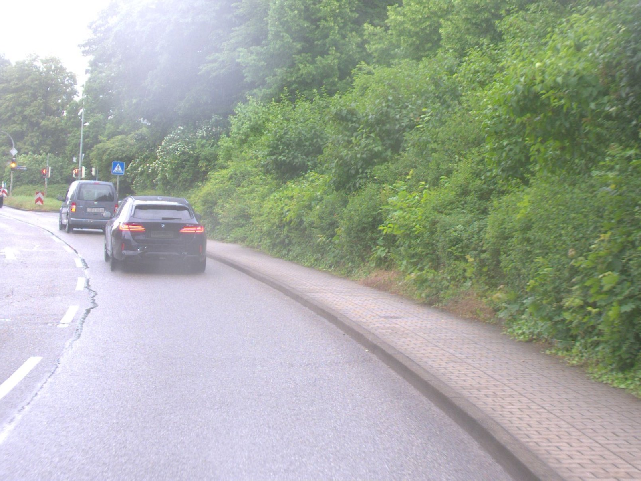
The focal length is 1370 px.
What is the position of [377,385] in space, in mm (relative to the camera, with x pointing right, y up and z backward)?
(493, -1251, -11907)

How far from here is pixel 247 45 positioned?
5284cm

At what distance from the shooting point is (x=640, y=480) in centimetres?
741

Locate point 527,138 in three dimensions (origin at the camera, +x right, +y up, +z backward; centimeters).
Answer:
(268, 132, -1782)

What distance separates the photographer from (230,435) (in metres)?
9.29

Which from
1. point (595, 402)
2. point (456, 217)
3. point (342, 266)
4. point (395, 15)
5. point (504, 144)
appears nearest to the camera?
point (595, 402)

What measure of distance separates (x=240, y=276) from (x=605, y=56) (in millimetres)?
15100

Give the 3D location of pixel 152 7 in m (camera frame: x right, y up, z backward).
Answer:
(-7.09, 9.77, -57.97)

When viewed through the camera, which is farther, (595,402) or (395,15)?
(395,15)

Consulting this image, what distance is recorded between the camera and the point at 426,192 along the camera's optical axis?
863 inches

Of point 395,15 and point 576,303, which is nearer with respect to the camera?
point 576,303

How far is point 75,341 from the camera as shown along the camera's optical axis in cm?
1512

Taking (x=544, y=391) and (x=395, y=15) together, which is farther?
(x=395, y=15)

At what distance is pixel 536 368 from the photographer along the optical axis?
12555 mm

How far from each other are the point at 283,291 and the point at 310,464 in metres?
14.1

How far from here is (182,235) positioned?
1041 inches

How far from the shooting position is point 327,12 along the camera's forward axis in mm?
49980

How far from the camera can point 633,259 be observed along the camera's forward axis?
38.3 feet

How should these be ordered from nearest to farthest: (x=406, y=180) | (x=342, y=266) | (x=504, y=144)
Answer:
(x=504, y=144) → (x=406, y=180) → (x=342, y=266)

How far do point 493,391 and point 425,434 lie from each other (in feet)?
5.54

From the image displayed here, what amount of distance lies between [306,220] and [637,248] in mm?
19939

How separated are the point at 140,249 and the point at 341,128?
5.15m

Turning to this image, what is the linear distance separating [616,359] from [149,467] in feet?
16.8
